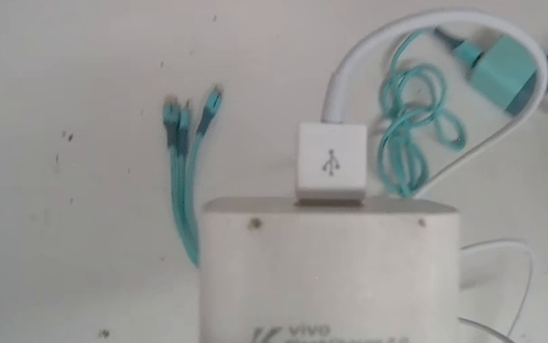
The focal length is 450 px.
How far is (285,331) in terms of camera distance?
7.3 centimetres

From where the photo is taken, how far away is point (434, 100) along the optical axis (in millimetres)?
307

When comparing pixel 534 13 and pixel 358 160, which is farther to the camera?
pixel 534 13

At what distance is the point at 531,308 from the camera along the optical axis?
25.4 cm

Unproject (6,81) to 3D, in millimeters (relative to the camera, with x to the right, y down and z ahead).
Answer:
(-190, -61, 350)

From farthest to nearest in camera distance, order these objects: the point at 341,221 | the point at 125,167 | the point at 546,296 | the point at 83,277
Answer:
the point at 125,167 → the point at 83,277 → the point at 546,296 → the point at 341,221

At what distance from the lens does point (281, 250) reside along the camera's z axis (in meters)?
0.073

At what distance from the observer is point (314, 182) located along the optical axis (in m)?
0.087

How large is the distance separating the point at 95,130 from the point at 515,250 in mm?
286

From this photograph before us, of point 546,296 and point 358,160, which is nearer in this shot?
point 358,160

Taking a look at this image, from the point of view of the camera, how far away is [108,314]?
279 mm

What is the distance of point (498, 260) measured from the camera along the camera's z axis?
26.6 centimetres

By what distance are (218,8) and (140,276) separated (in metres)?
0.196

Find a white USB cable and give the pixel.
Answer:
(330,164)

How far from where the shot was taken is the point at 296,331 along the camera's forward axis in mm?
73

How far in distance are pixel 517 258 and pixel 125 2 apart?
333 millimetres

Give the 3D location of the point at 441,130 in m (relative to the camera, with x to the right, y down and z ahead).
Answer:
(0.116, -0.026, 0.301)

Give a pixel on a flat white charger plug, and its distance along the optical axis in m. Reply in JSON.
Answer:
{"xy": [329, 309], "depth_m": 0.073}
